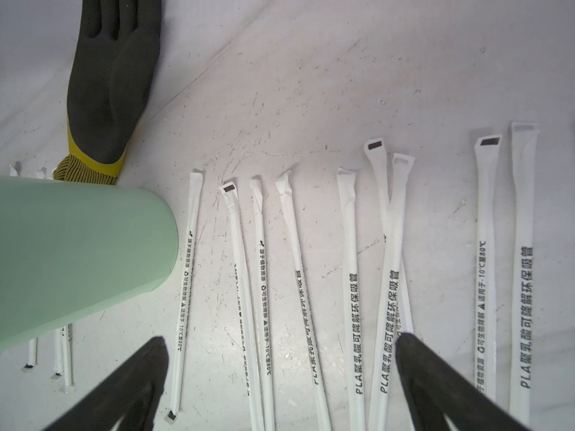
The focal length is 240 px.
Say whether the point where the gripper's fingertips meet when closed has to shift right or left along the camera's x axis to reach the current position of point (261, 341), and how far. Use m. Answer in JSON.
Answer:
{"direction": "left", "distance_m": 0.021}

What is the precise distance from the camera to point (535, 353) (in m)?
0.175

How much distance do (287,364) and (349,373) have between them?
2.09 inches

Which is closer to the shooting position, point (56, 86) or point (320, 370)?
point (320, 370)

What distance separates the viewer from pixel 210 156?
23.1 cm

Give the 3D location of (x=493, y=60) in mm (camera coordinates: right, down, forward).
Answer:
(148, -104, 178)

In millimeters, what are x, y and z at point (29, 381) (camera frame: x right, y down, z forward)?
(-327, 196, 297)

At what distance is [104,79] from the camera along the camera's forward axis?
0.239 m

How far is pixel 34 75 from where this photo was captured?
0.939 feet

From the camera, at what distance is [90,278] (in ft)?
0.514

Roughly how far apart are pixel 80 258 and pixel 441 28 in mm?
296

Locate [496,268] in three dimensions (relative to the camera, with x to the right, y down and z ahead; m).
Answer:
(0.149, 0.035, 0.179)

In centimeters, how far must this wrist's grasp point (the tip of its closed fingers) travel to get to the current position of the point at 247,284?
13.0

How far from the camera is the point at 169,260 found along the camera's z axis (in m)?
0.233

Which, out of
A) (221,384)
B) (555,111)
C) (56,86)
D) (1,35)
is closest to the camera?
(555,111)

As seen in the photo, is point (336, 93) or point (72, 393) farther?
point (72, 393)

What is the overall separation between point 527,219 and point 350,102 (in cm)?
14.7

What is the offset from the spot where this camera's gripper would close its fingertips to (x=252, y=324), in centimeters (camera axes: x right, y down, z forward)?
(-3.0, 4.3, 12.4)

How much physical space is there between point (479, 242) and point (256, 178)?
179 millimetres

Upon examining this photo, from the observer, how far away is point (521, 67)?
0.174 m

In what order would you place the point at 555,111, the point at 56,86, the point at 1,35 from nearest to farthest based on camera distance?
the point at 555,111 < the point at 56,86 < the point at 1,35

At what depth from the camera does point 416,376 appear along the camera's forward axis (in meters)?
0.086

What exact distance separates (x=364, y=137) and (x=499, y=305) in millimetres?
149

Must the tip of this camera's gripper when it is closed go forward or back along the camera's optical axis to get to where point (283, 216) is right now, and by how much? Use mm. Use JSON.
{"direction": "forward", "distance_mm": 118}

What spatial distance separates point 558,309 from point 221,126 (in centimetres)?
28.9

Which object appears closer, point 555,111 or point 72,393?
point 555,111

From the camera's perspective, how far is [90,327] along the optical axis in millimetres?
271
